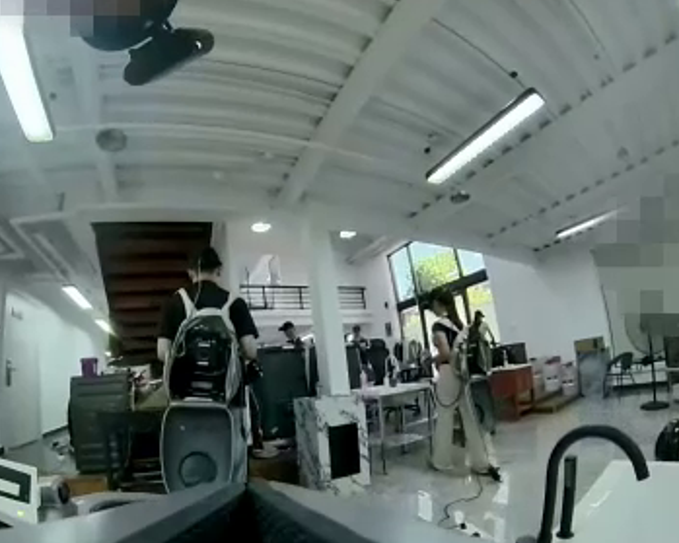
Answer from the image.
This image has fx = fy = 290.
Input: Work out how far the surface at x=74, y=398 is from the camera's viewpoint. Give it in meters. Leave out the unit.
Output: 1.558
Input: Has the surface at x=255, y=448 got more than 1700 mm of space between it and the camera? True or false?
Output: true
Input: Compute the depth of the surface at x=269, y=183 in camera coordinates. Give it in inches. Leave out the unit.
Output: 115.2
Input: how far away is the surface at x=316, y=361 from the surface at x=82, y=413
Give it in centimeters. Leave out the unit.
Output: 229.2
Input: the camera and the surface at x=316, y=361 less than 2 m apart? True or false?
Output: false
